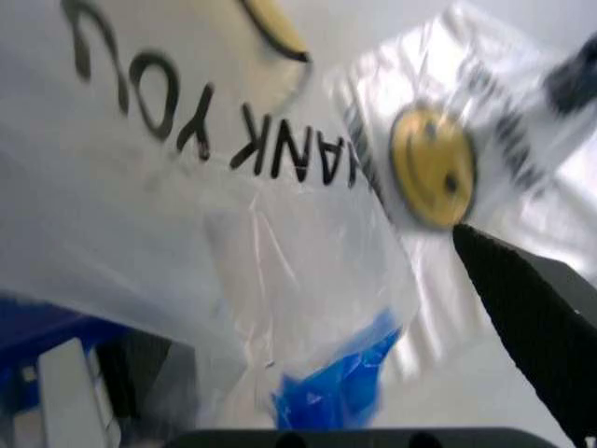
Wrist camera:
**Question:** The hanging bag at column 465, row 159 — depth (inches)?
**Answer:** about 13.5 in

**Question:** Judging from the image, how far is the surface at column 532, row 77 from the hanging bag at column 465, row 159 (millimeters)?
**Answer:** about 101 mm

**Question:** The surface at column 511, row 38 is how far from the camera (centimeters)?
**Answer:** about 36.9 cm

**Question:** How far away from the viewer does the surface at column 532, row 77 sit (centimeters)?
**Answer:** about 33.7 cm

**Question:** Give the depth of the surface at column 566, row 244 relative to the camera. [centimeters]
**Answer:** about 27.5 cm

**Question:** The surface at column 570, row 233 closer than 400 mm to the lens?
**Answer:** yep

